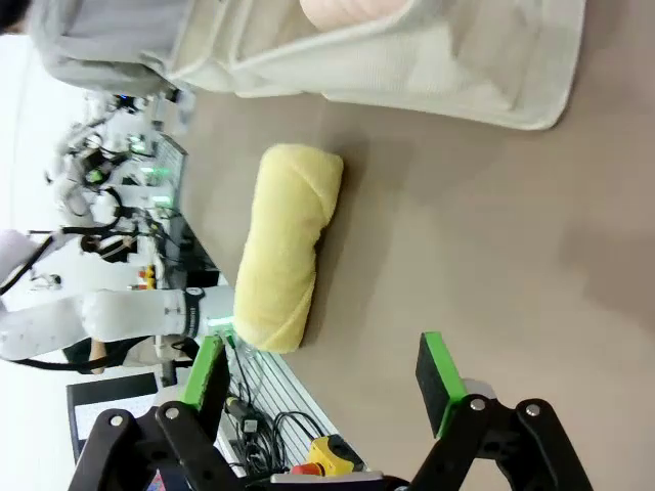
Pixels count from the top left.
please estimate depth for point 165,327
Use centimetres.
about 78.5 centimetres
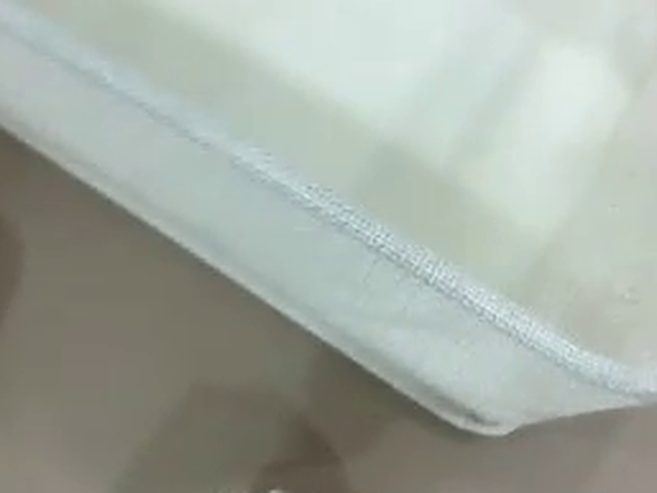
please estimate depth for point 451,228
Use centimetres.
about 32.6 centimetres
